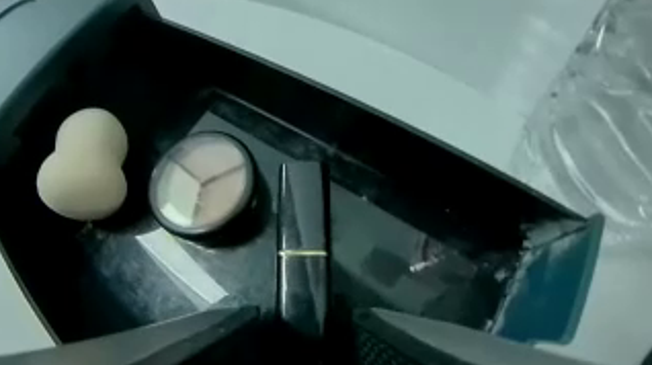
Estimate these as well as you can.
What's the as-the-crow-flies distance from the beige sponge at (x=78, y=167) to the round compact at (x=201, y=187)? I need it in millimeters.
About 56 millimeters apart.
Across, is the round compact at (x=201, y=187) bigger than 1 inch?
yes
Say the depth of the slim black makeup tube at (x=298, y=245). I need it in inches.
It's 4.5 inches away.
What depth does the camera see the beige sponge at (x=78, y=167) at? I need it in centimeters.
Roughly 11.6 centimeters.
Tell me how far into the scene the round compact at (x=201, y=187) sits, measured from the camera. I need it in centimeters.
Looks like 12.9 centimeters.
